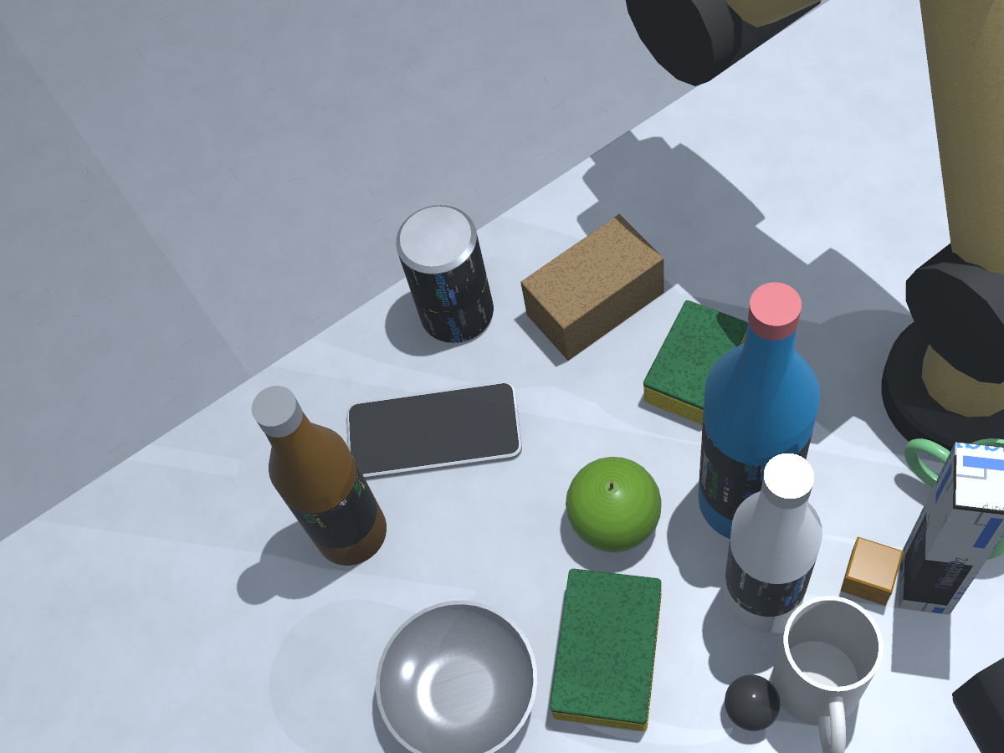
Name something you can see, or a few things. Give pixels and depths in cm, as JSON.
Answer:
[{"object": "box", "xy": [593, 286], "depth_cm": 104.4}, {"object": "sponge", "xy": [607, 649], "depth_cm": 92.6}]

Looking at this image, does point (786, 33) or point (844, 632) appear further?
point (786, 33)

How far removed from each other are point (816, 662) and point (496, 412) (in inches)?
12.76

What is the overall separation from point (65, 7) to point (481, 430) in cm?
189.6

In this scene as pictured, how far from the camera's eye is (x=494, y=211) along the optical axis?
2181 millimetres

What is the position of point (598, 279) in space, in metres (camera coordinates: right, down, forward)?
(0.081, -0.082, 1.047)

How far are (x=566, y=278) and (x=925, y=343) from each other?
0.30m

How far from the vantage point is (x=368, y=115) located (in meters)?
2.31

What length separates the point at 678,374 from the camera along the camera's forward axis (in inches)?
40.20

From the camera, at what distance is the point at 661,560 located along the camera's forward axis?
98.6 cm

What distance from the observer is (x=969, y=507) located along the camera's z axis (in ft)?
2.51

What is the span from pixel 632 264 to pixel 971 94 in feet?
1.20

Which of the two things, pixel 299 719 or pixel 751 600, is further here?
pixel 299 719

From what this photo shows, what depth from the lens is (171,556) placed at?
103.6 centimetres

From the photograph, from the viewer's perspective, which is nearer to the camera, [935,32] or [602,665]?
[935,32]

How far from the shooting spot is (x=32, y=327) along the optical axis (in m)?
2.18

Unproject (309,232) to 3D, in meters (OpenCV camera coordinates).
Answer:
(-0.340, -0.254, 2.205)

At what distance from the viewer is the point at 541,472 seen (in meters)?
1.03
